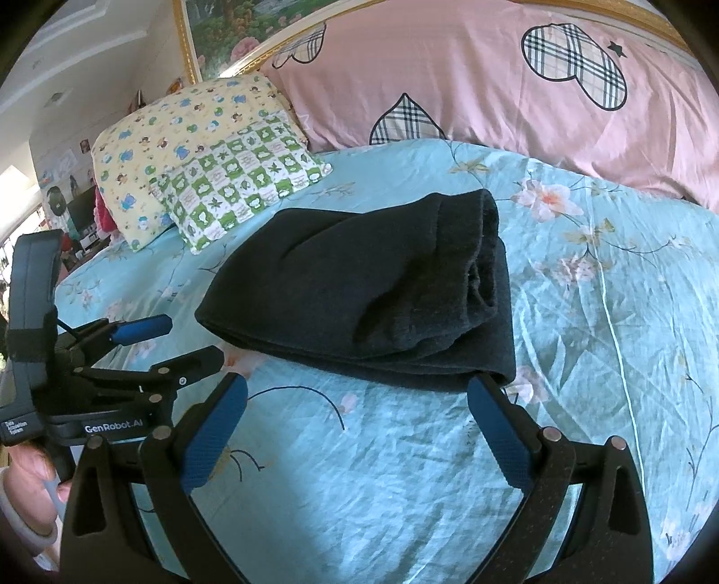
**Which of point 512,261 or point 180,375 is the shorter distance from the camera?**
Point 180,375.

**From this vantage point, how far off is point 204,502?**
13 cm.

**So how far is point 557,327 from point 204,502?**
29 cm.

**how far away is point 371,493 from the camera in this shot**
13 cm.

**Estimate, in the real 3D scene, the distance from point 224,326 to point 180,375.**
7 cm.

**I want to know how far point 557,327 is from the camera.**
17 cm.

